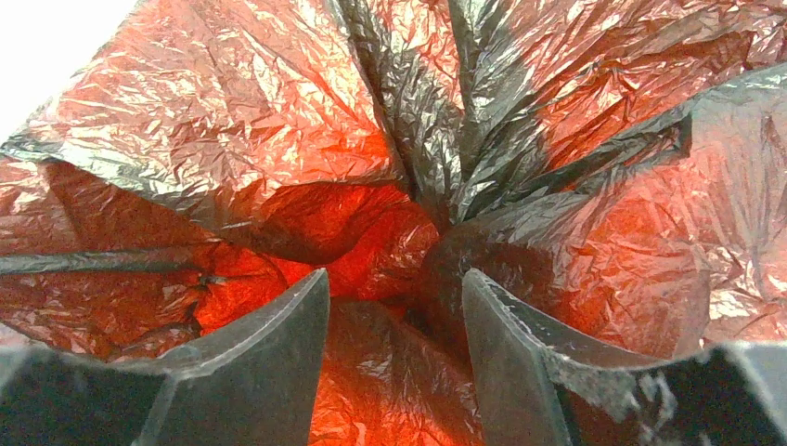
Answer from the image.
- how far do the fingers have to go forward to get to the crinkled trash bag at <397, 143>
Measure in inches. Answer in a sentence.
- Depth-wise, along the approach, the crinkled trash bag at <397, 143> lies in front of the fingers by 5.4 in.
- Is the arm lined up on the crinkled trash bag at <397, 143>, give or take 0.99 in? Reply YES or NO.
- NO
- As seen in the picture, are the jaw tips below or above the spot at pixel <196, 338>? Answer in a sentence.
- In the picture, the jaw tips are above the spot at pixel <196, 338>.
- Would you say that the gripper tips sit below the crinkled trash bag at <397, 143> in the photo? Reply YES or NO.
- YES.
